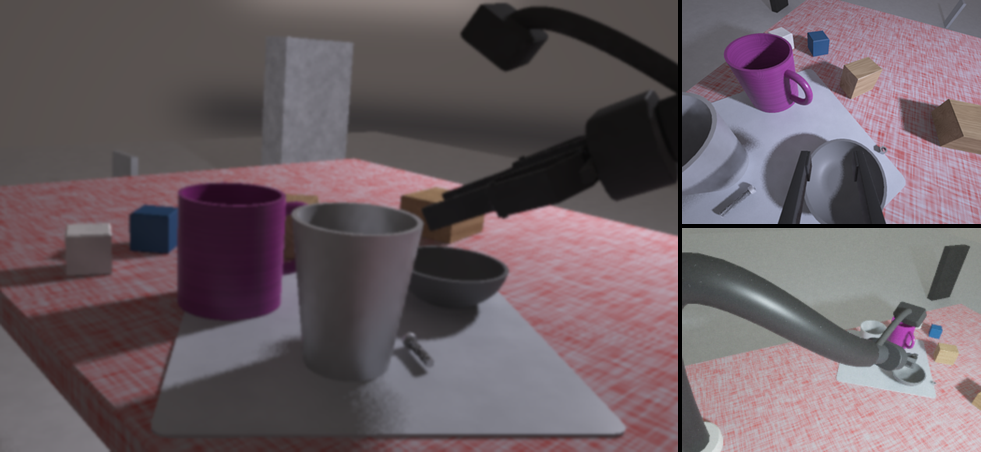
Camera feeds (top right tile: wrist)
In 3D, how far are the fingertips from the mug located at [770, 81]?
Looks like 11.2 centimetres.
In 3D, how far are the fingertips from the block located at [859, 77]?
Looks like 13.6 centimetres.
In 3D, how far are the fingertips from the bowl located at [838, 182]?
Looks like 7.0 centimetres.
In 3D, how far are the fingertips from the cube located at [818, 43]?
Looks like 23.7 centimetres.
